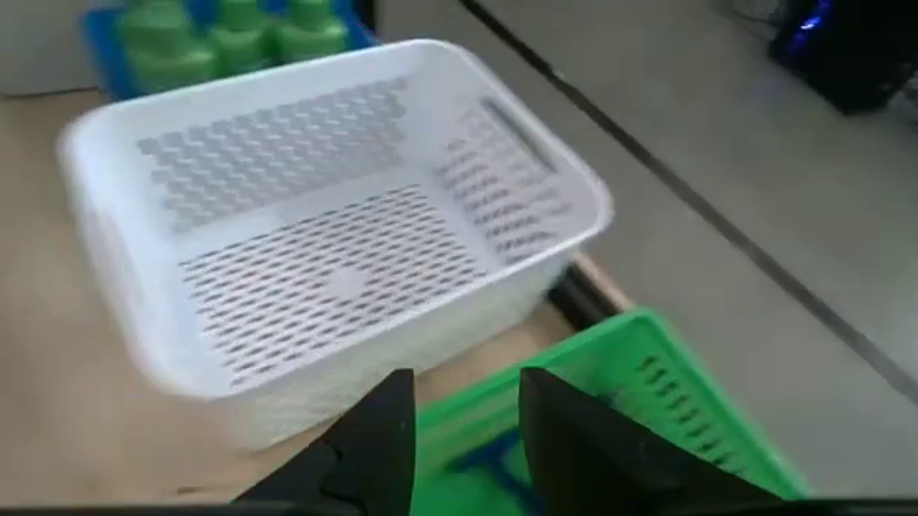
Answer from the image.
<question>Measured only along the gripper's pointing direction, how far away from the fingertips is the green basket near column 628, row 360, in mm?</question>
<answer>120 mm</answer>
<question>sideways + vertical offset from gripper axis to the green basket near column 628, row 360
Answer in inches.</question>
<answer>right: 3.2 in; down: 2.2 in</answer>
